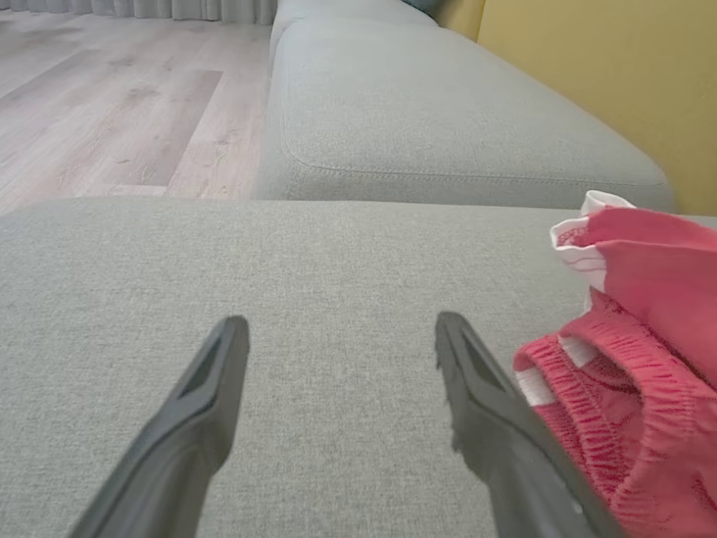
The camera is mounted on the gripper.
- quick q: the spot at <284, 409> under 30 cm from the cam?
- yes
- So how far away from us is the spot at <397, 443> in this picture? Tell me briefly.
- Its depth is about 21.1 cm.
- distance from camera to the spot at <310, 276>? Tell me briefly.
- I'd say 31.1 cm.
- Where along the depth axis is the spot at <71, 335>, counting from the camera? Tell me briefly.
- It's 25.3 cm away.
- Say the depth of the spot at <179, 531>. Tell me briefly.
- Roughly 6.3 cm from the viewpoint.
- Of the spot at <113, 269> and the spot at <441, 209>, which sits deeper in the scene? Tell me briefly.
- the spot at <441, 209>
- The spot at <441, 209> to the spot at <284, 409>, how far? Tell me briefly.
- Around 27.2 cm.
